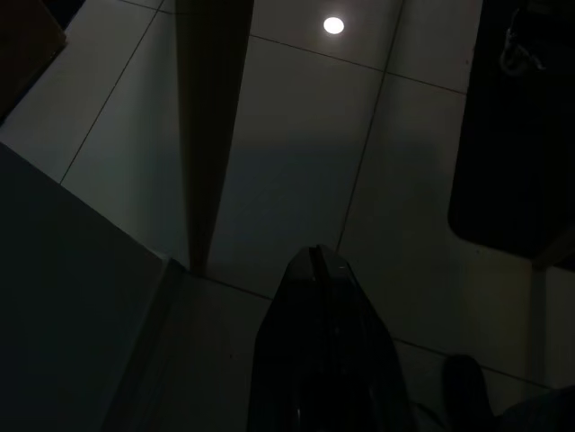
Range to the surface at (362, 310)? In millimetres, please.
72 mm.

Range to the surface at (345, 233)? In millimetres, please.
702 mm.

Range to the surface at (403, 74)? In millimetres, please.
831 mm.

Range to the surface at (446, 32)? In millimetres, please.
873 mm.

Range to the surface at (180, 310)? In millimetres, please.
618 mm.

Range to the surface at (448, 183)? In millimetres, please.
753 mm.

